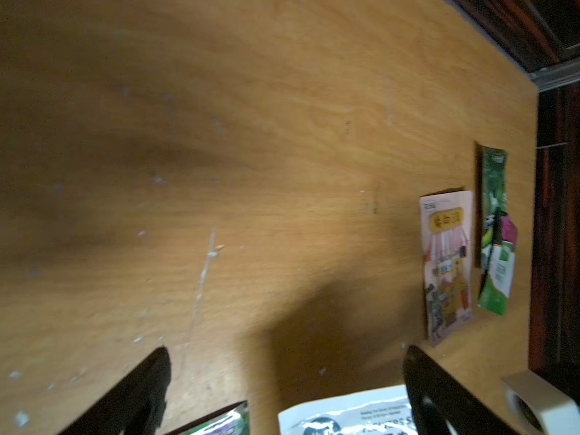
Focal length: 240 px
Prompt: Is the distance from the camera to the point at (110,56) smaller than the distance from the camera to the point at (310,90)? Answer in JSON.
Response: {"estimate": true}

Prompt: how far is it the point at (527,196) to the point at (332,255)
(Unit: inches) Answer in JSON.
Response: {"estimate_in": 21.8}

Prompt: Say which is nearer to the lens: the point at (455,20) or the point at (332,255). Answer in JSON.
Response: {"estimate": "point at (332,255)"}

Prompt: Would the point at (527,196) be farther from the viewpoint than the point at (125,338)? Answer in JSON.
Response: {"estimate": true}

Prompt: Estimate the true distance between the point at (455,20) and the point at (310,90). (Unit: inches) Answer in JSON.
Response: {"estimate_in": 11.7}

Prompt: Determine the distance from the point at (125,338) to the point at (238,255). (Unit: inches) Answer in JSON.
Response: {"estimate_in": 3.1}

